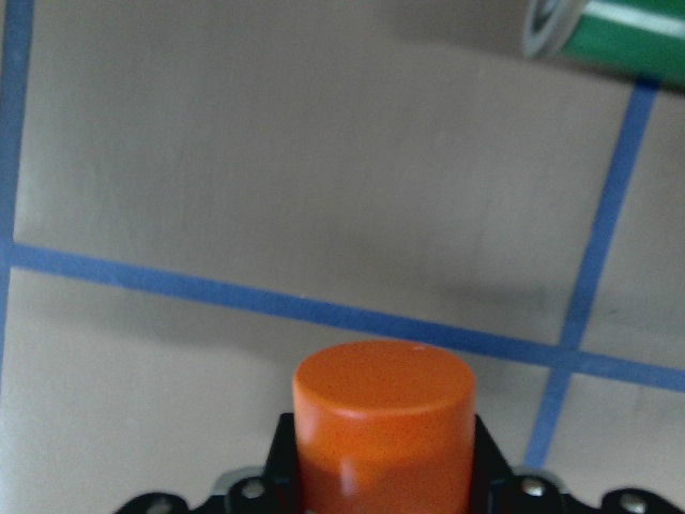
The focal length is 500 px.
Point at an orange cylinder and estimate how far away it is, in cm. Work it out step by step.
Location: (386, 407)
Edge pixels: (295, 427), (473, 427)
Size in pixels = 473 - 295 = 178 px
Real size ≈ 4.7 cm
Depth = focal length × real size / size in pixels = 500 × 4.7 / 178 = 13.2 cm
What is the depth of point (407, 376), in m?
0.14
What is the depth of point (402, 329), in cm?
21.1
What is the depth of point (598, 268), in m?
0.21
